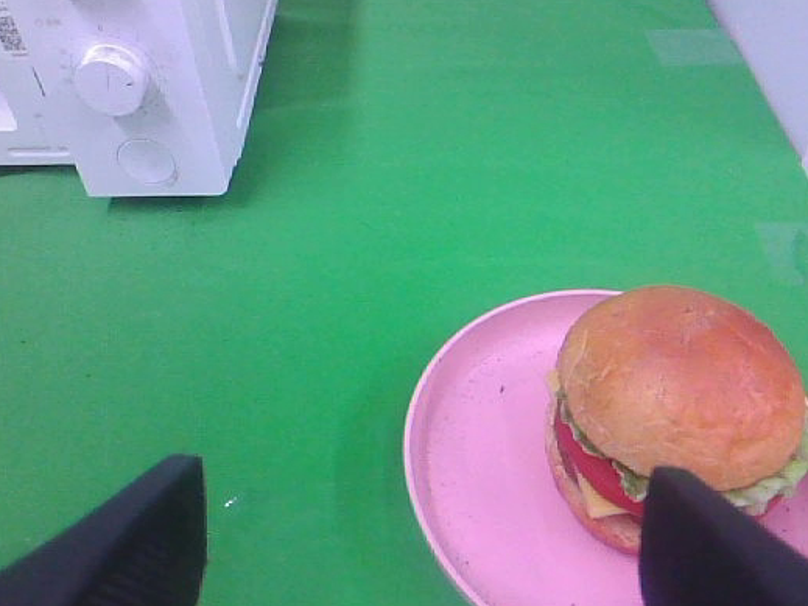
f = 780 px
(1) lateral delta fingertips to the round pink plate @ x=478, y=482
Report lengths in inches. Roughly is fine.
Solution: Right 1 inch.
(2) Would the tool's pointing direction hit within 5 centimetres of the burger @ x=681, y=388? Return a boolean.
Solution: False
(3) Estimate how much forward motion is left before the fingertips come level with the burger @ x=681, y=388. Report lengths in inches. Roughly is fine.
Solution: About 6 inches.
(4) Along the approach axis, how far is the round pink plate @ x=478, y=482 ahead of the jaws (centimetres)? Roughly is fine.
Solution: About 23 centimetres.
